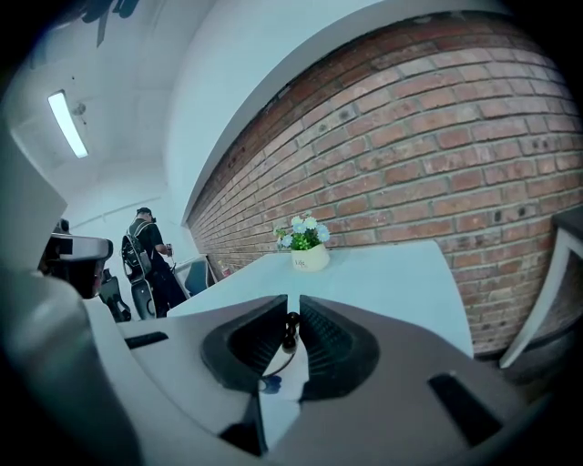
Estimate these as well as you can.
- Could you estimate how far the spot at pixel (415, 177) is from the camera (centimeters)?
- Around 28.4 centimeters
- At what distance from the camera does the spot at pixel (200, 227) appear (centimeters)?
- Around 169.0 centimeters
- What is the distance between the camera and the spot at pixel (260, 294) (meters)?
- Around 0.389 meters
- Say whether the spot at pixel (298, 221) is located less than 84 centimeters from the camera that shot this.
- Yep
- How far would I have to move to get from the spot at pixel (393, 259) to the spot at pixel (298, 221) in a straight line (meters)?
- Around 0.293 meters
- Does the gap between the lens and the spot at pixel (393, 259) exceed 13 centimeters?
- Yep
